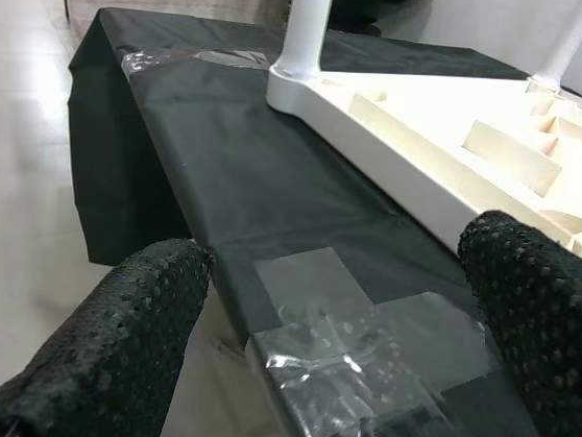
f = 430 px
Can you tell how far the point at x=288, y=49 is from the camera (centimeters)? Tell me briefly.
The depth of the point at x=288, y=49 is 41 centimeters.
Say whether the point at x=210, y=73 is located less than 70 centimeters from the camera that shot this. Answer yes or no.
Yes.
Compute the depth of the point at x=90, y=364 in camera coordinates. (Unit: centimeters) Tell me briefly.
In camera coordinates, the point at x=90, y=364 has a depth of 6 centimeters.
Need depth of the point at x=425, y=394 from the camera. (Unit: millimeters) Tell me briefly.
Measured from the camera, the point at x=425, y=394 is 184 millimeters away.
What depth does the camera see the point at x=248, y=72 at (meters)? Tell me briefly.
The distance from the camera to the point at x=248, y=72 is 0.48 meters.
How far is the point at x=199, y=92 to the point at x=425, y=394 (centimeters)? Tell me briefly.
From the point at x=199, y=92 to the point at x=425, y=394 it is 33 centimeters.
